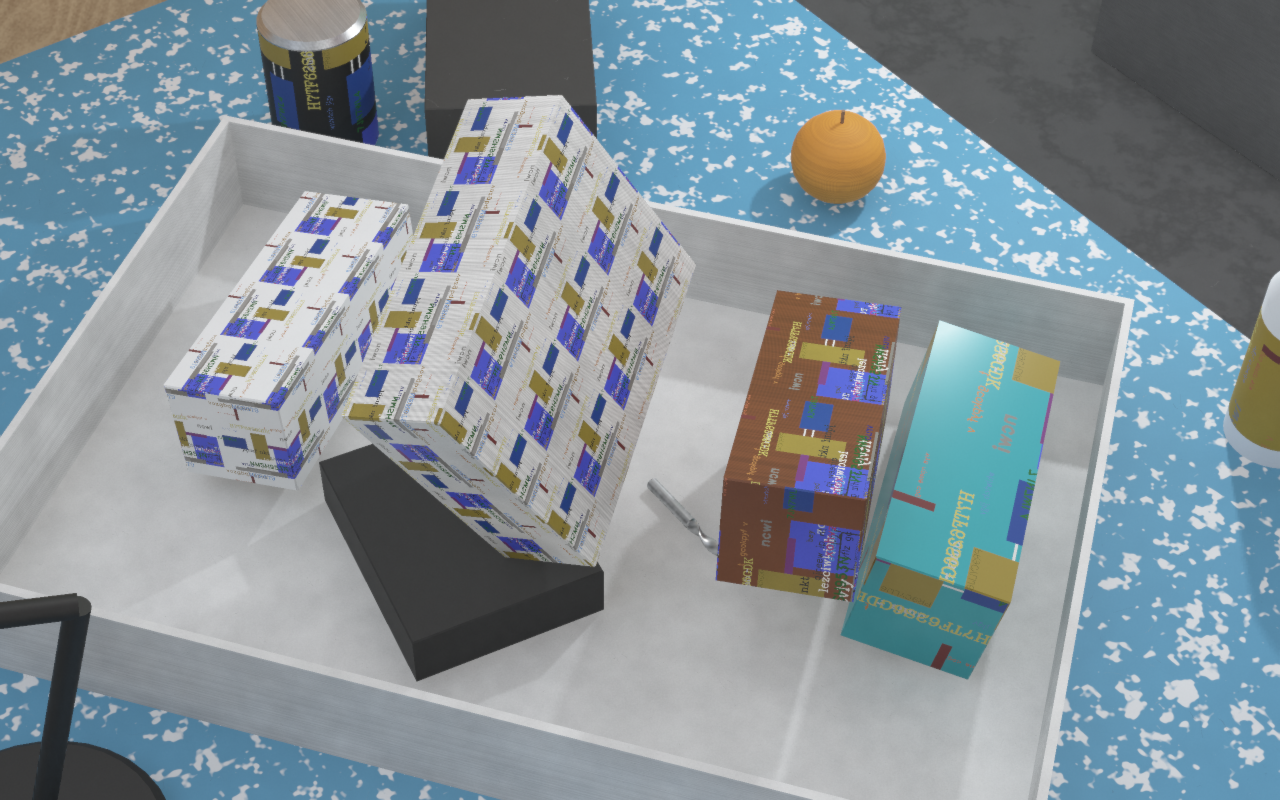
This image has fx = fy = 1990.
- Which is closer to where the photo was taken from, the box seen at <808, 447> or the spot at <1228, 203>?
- the box seen at <808, 447>
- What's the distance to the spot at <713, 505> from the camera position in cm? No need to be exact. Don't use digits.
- one hundred eighteen centimetres
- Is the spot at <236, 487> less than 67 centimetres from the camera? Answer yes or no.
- no
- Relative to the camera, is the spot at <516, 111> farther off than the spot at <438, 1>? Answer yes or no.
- no
